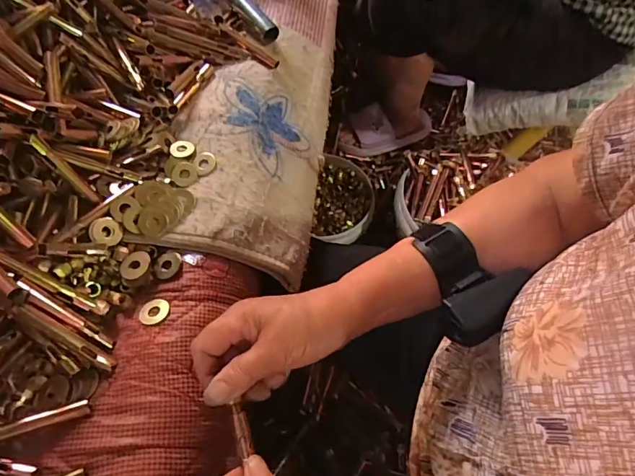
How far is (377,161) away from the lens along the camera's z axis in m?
1.024

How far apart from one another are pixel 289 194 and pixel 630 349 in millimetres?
321

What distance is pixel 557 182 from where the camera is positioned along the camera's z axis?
332 mm

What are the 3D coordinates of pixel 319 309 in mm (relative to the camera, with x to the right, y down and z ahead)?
(1, 49, 301)

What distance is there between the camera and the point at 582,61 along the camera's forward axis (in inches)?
29.59

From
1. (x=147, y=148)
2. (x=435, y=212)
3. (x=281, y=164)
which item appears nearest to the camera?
(x=147, y=148)

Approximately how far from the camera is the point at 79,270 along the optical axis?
0.362m

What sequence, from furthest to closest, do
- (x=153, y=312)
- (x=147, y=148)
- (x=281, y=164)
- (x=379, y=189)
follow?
1. (x=379, y=189)
2. (x=281, y=164)
3. (x=147, y=148)
4. (x=153, y=312)

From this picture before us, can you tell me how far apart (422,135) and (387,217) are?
23.2 centimetres

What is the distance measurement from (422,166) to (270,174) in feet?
1.267

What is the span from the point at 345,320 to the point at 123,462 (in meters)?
0.182

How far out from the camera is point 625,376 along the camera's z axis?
0.681 ft

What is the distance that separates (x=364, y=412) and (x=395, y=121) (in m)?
0.639

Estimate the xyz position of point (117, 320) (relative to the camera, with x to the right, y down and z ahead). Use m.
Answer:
(-0.168, 0.069, 0.363)

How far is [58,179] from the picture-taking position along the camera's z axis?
0.369 m

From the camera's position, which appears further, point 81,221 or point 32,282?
point 81,221

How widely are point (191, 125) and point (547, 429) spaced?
403 millimetres

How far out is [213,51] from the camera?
501mm

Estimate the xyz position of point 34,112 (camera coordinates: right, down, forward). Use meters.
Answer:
(-0.225, -0.099, 0.343)

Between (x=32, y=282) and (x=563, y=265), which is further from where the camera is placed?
(x=32, y=282)

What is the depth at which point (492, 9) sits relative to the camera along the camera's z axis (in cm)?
69.4

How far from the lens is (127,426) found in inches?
12.14

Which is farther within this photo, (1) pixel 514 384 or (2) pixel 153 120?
(2) pixel 153 120
